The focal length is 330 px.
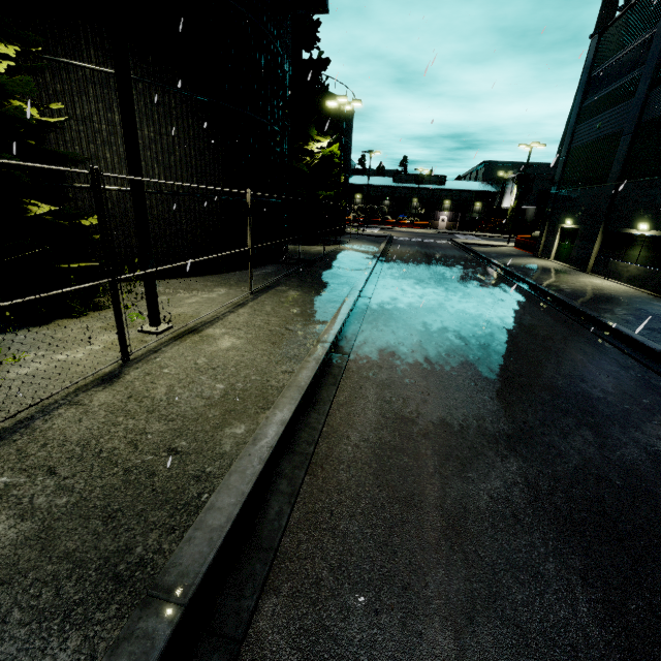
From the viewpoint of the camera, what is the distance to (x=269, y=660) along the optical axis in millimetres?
2273

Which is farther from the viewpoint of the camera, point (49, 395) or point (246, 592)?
point (49, 395)

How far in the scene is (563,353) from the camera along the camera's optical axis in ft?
26.1

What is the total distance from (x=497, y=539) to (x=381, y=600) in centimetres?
135

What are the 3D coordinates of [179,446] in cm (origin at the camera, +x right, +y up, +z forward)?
(-204, -157, 445)

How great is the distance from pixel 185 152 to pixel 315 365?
976 centimetres

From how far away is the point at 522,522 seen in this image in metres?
3.44

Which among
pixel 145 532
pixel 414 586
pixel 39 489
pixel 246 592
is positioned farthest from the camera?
pixel 39 489

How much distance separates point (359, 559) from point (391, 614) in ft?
1.55

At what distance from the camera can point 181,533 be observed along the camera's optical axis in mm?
3305

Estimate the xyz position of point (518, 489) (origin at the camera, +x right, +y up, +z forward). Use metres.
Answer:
(2.20, -1.85, 3.87)

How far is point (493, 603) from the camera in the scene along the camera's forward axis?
2.70 m

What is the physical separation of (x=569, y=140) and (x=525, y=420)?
95.8 feet

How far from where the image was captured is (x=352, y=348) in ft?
24.4

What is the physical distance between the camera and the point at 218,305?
373 inches

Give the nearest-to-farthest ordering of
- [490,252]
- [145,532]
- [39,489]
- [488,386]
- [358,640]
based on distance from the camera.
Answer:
[358,640] < [145,532] < [39,489] < [488,386] < [490,252]

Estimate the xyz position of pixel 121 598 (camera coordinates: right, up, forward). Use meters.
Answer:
(-1.74, -2.22, 2.74)

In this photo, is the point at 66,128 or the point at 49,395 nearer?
the point at 49,395

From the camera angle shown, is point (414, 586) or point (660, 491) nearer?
point (414, 586)

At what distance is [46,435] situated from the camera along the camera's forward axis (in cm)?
415

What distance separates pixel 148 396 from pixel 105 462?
4.34 feet

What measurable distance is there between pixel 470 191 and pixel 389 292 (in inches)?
2512

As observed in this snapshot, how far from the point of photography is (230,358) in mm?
6684
